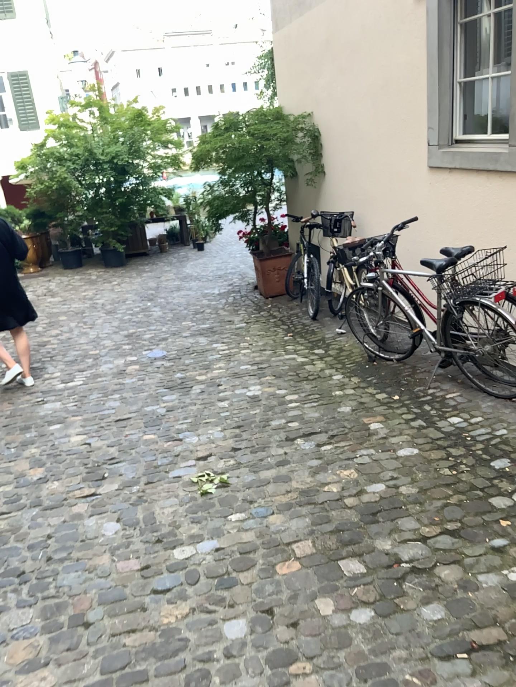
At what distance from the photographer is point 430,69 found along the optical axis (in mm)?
4273

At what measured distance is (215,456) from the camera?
10.9 ft

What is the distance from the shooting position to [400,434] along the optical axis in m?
3.36

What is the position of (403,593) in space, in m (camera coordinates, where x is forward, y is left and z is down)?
(2.10, -0.53, 0.94)

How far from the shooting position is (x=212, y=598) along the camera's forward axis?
216cm

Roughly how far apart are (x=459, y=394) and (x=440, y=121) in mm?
2018

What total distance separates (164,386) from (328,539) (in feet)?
7.89

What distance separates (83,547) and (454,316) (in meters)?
2.66

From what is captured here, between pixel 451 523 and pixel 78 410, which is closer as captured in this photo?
pixel 451 523

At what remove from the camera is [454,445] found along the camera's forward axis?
124 inches

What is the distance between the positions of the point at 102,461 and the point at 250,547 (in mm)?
1282

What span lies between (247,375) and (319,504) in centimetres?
202

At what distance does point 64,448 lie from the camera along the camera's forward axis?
3.60 meters

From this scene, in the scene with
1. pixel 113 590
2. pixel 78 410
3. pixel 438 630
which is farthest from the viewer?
pixel 78 410

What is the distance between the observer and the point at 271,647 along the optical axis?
190cm

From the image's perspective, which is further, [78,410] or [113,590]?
[78,410]

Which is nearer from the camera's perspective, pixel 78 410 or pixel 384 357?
pixel 78 410

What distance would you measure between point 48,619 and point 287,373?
278 centimetres

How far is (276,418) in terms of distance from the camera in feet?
12.4

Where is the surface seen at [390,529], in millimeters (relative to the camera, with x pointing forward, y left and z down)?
(2484, -573, 832)

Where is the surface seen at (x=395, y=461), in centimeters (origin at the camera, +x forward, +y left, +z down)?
(305, -73, 67)

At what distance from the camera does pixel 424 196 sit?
15.4ft

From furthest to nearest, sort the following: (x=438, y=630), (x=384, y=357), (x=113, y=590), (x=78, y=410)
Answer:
(x=384, y=357), (x=78, y=410), (x=113, y=590), (x=438, y=630)
